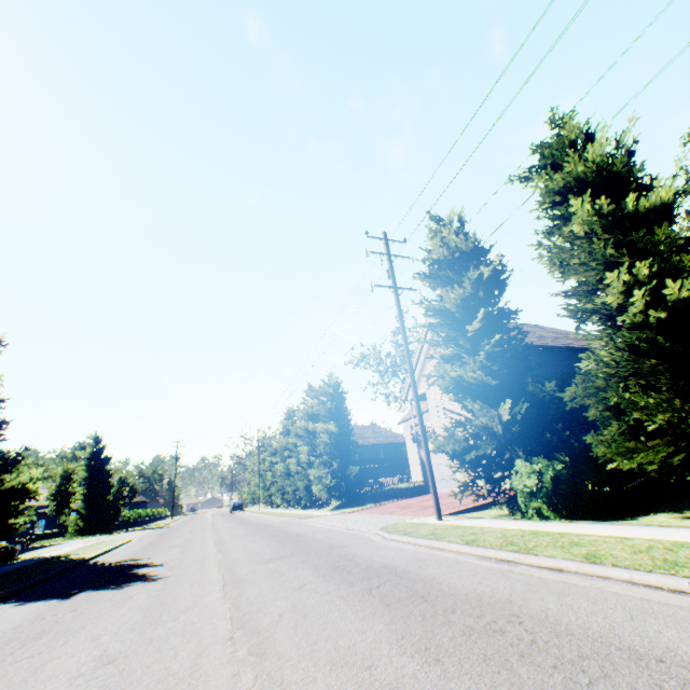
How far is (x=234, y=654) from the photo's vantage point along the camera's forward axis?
11.1 feet

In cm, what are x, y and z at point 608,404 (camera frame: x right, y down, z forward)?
(628, 143, 822)

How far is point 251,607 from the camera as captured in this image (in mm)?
4832

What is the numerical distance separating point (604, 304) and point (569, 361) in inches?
518

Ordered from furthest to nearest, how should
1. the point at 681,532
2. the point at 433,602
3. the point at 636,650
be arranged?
the point at 681,532 → the point at 433,602 → the point at 636,650

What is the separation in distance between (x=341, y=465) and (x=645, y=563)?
23656mm

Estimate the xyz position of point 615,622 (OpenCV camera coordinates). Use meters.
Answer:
(2.47, 2.54, 3.15)

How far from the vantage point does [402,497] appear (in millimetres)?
23719

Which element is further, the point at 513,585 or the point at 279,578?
the point at 279,578

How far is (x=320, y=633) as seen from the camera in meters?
3.66

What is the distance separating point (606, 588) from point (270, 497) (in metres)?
51.2

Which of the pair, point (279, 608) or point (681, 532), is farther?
point (681, 532)

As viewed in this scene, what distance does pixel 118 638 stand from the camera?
423cm

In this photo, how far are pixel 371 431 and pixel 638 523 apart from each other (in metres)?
61.0

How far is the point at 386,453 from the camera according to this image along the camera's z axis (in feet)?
206

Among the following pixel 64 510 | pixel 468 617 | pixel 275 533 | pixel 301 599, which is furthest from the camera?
pixel 64 510

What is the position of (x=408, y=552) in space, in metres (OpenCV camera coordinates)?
(1.36, 4.47, 7.43)

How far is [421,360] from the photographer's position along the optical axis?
25359mm

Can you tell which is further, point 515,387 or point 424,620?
point 515,387

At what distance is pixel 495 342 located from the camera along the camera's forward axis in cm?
1179

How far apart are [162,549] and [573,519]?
14.4m

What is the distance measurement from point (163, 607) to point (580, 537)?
7.22m

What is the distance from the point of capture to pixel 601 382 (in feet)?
26.6
